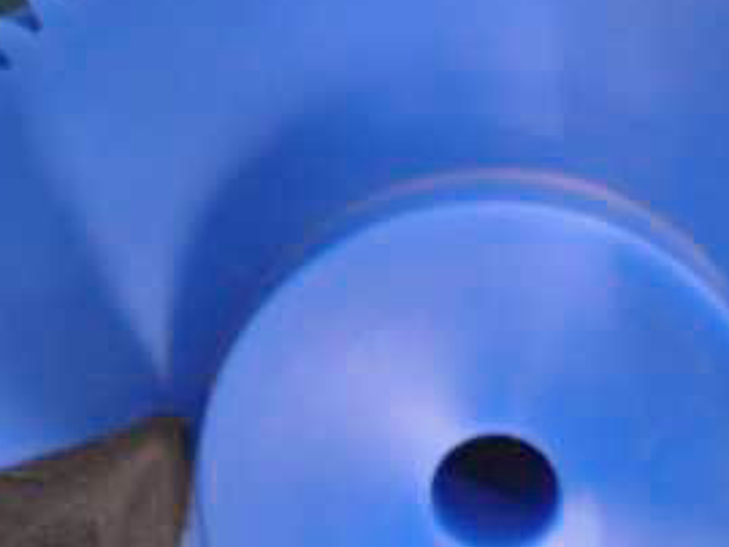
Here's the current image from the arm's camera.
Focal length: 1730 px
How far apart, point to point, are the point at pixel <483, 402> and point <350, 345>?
0.5 inches

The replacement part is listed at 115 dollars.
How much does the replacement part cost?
115 dollars

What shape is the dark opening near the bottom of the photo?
Round

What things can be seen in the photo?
Smooth blue parts and a brown object

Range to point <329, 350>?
6.2 inches

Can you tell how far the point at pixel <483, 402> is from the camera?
6.2 inches

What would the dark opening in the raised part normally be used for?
It would normally let the part fit onto a peg or shaft.

